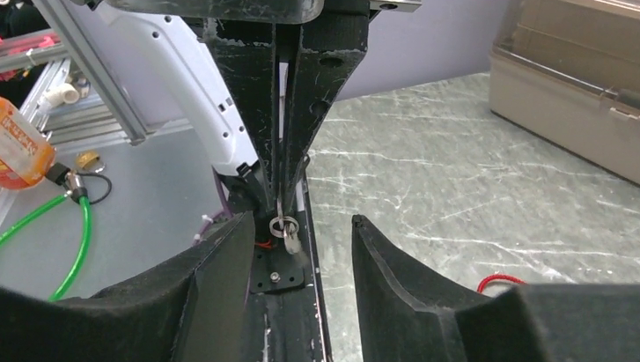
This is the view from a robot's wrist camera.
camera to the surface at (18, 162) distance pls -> 623 mm.
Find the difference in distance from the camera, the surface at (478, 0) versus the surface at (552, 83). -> 138 mm.
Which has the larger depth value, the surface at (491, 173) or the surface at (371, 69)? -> The surface at (371, 69).
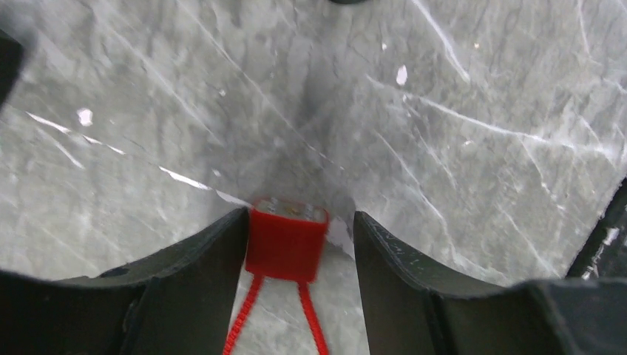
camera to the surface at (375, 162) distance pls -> 154 mm.
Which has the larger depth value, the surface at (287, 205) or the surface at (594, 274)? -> The surface at (594, 274).
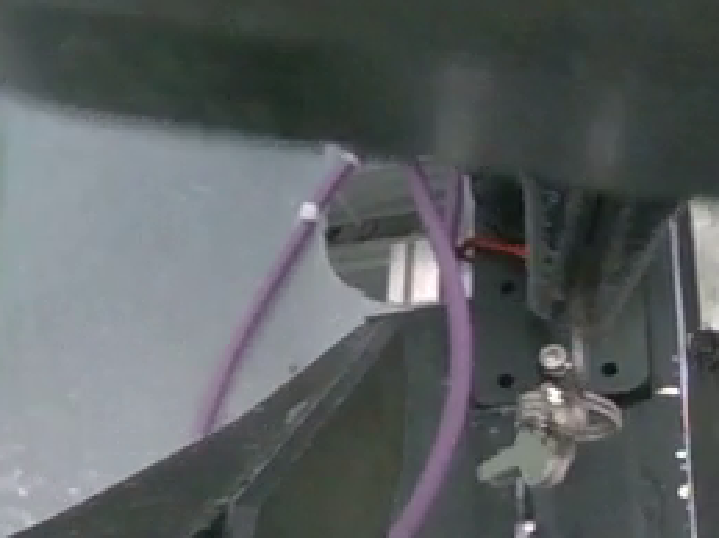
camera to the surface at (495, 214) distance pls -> 490 mm.
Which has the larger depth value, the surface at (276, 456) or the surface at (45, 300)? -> The surface at (45, 300).
